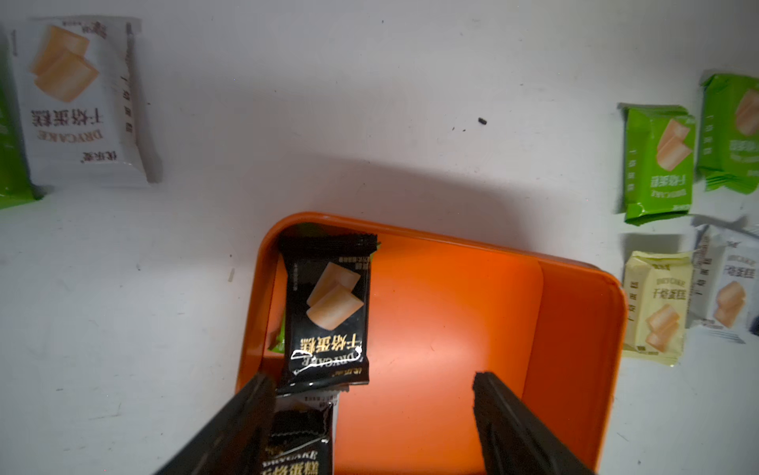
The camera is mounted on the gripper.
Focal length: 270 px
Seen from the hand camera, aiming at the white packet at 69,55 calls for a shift up.
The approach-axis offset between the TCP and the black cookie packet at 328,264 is 5.4 cm.
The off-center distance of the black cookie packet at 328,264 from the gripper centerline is 2.5 cm to the left.
